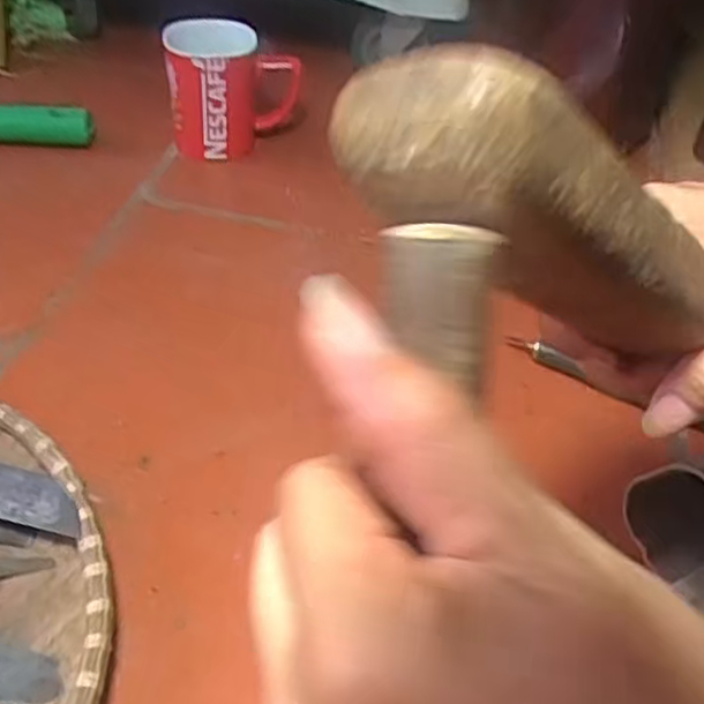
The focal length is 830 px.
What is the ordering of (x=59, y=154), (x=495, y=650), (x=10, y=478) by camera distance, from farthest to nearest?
(x=59, y=154) > (x=10, y=478) > (x=495, y=650)

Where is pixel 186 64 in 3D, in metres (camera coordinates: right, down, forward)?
(-0.133, -0.231, 0.666)

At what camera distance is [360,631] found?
125mm

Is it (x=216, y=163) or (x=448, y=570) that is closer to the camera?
(x=448, y=570)

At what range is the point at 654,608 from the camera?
0.14 meters

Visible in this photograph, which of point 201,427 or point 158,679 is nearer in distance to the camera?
point 158,679

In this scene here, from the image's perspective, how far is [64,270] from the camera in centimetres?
59.3

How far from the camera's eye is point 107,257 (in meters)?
0.61

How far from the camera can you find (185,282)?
0.59m

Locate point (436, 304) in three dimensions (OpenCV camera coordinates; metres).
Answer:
(0.015, -0.009, 0.151)

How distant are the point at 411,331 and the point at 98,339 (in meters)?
0.42

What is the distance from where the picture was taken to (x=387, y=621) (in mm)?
124

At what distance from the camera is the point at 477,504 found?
135 mm

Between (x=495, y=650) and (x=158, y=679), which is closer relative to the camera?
(x=495, y=650)

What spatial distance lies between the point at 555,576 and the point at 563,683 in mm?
17

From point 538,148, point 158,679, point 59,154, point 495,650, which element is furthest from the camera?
point 59,154

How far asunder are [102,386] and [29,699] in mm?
198

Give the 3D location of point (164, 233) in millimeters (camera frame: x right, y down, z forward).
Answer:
(-142, -89, 627)

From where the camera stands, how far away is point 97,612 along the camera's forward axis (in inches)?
14.00

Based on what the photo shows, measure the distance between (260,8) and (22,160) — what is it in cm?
29.3

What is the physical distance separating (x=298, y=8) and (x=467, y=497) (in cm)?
76.4

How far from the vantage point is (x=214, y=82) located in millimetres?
670

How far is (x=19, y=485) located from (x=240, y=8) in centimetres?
58.3
